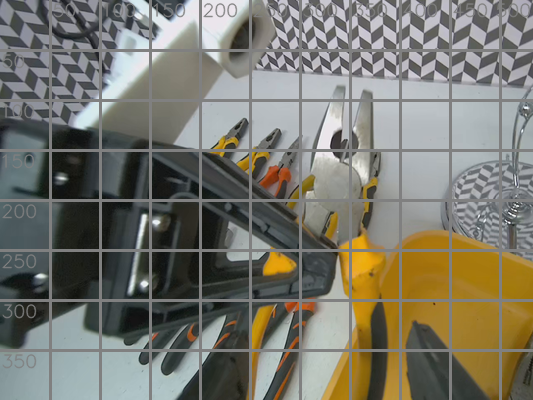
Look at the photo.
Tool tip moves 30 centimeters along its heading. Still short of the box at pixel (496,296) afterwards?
No
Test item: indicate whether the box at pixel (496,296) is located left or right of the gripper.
Right
